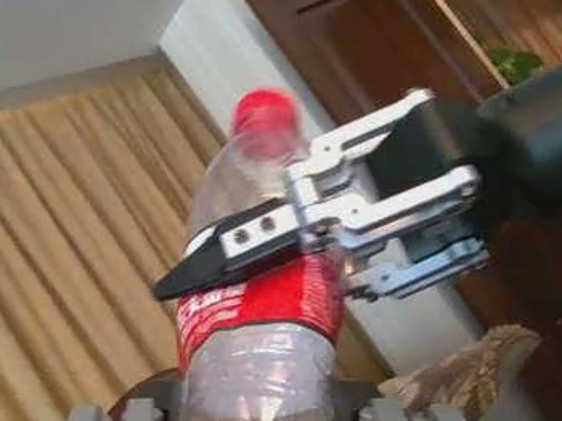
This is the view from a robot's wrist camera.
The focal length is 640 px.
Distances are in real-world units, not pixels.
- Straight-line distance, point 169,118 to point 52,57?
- The 3D distance between point 169,118 and point 52,57 comes to 85 cm.
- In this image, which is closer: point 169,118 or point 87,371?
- Looking at point 169,118 and point 87,371, what sits nearer the lens is point 87,371.
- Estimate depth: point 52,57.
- The estimated depth of point 52,57 from the camera is 231 cm.
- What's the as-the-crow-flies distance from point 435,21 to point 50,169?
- The straight-line distance between point 435,21 and point 50,169 is 168 cm.
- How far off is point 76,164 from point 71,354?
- Point 71,354 and point 76,164 sit about 85 cm from each other.
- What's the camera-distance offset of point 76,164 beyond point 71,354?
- Depth-wise, point 76,164 exceeds point 71,354 by 42 cm.
